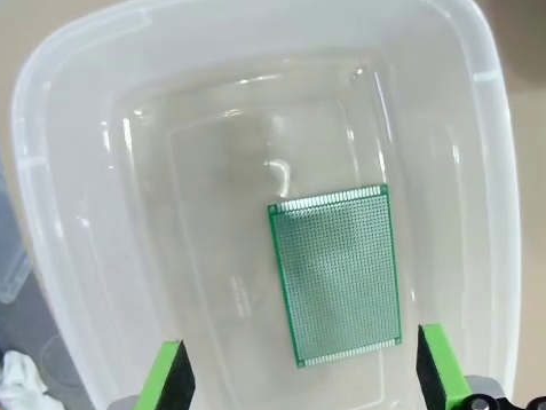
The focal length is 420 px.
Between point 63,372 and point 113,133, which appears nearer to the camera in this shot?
point 113,133

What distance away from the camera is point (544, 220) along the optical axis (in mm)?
288

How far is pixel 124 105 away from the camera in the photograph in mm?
248

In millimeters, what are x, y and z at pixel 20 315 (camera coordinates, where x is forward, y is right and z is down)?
(1050, -759, 319)

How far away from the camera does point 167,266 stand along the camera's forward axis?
268mm

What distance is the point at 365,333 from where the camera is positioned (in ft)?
0.94

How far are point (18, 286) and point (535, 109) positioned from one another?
4.113 feet

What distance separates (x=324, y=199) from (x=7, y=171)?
0.733 ft

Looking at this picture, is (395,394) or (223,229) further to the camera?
(395,394)

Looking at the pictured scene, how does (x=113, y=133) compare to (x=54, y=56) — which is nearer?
(x=54, y=56)

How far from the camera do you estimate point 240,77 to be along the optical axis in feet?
0.83

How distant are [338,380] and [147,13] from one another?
27.3 cm

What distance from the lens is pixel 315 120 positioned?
0.26 m

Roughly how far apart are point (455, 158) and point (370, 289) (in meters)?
0.11

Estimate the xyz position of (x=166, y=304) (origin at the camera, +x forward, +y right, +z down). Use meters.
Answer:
(0.272, -0.073, 0.067)

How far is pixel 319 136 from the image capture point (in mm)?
262

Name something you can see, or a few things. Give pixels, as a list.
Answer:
- clear tub (39, 172)

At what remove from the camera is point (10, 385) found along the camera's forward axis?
1.02m
